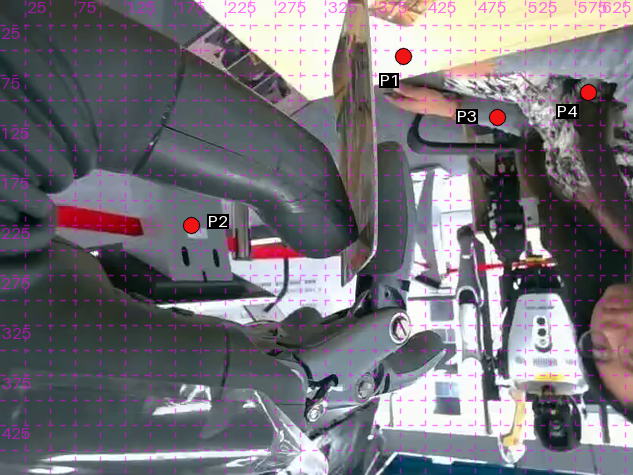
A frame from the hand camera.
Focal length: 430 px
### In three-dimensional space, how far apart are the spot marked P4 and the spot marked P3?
26.8 centimeters

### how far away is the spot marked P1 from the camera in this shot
51.4 centimeters

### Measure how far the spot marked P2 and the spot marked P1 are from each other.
73.7 centimeters

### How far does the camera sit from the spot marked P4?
57.6 centimeters

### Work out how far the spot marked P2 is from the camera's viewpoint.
109.4 centimeters

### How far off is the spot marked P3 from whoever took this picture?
84.1 centimeters

